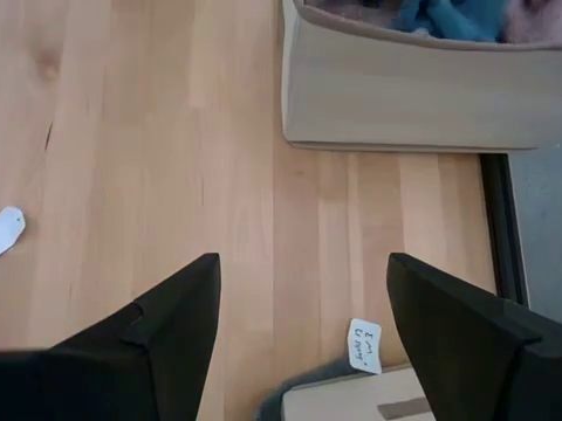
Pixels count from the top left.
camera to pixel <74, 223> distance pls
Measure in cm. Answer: 37.9 centimeters.
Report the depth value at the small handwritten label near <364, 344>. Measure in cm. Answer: 38.8 centimeters.
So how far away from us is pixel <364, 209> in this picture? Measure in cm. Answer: 42.3 centimeters.
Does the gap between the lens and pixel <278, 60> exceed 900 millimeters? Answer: No.
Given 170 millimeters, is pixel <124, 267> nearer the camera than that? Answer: No.
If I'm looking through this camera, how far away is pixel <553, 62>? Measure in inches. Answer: 9.4 inches.
